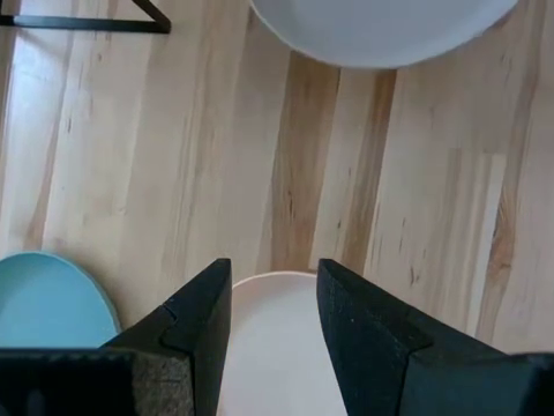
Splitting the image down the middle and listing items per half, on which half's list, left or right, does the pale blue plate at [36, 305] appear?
left
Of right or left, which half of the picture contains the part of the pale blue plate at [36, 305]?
left
